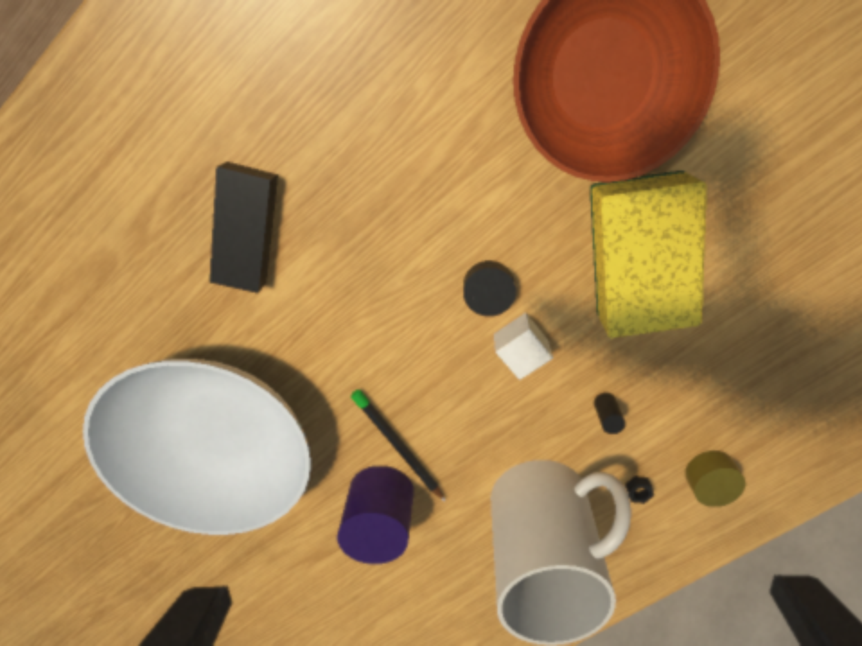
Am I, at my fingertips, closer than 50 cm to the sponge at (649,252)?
yep

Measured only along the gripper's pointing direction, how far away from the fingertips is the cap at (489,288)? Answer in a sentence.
The along-axis distance from the fingertips to the cap at (489,288) works out to 26.0 cm.

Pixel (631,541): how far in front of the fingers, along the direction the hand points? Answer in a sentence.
The fingertips would draw even with pixel (631,541) after a forward move of 28.5 cm.

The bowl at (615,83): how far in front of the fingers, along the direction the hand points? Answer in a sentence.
In the gripper's forward direction, the gap from the tips to the bowl at (615,83) measures 26.6 cm.

